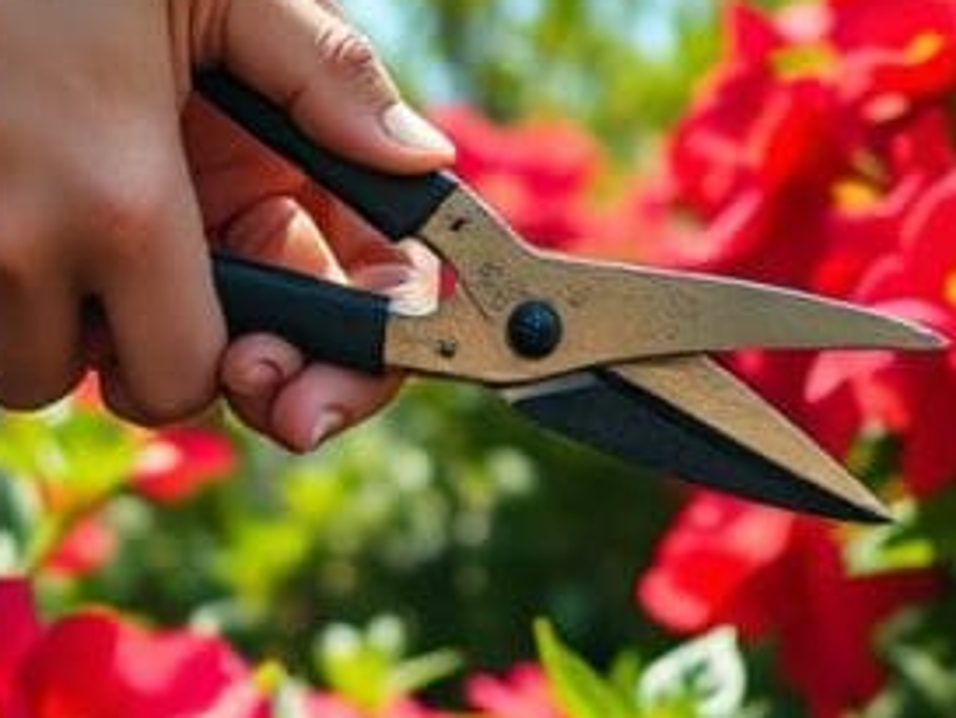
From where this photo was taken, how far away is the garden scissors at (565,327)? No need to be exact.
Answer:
About 24 in
